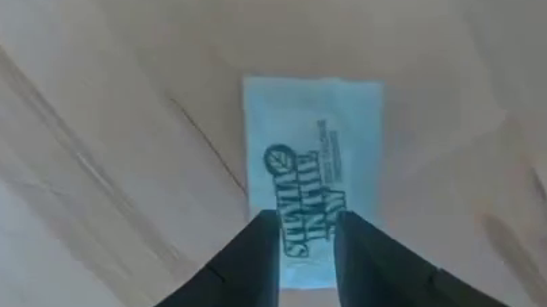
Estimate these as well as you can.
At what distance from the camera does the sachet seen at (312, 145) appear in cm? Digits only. 10.8
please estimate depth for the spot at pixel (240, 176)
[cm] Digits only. 11.0
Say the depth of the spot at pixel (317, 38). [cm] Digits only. 9.9
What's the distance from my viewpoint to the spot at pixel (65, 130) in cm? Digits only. 10.4
